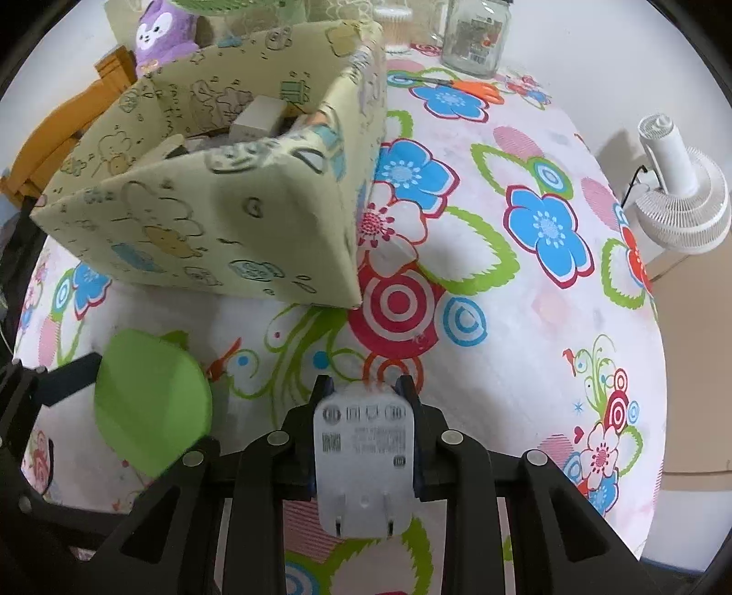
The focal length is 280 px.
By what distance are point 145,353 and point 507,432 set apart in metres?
0.189

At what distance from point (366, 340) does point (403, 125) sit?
183 millimetres

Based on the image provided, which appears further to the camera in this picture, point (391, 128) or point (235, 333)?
point (391, 128)

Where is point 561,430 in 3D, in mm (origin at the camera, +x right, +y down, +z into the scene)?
(112, 66, 120)

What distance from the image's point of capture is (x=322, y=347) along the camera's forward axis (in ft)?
0.456

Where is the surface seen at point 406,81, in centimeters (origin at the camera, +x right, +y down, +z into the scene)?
(4.7, -25.6, 23.0)

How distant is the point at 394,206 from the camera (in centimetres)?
16.6

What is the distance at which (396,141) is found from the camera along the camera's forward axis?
0.619 feet

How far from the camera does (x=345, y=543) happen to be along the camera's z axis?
0.106 meters

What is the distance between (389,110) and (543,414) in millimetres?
263

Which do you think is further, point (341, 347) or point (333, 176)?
point (341, 347)

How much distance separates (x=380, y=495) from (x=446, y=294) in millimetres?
109

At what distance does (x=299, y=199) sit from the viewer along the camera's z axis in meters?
0.064

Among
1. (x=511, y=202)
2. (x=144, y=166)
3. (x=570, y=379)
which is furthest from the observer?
(x=511, y=202)

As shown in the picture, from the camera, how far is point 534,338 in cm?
13.8

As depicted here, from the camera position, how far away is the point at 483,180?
0.175 meters

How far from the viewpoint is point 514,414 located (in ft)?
0.411

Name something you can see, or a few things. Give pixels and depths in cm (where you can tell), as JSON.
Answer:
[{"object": "glass jar", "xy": [476, 36]}, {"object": "cream patterned open box", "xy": [206, 228], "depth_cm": 7.7}, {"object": "white desk fan", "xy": [681, 196]}, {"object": "white plug charger", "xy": [363, 452], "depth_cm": 6.8}]
